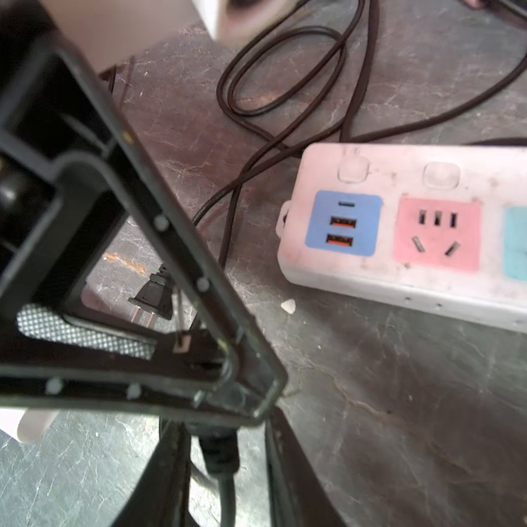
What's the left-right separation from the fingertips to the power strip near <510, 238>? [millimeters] 123 millimeters to the right
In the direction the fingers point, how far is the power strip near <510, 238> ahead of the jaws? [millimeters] 58 millimeters
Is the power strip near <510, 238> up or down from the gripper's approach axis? up
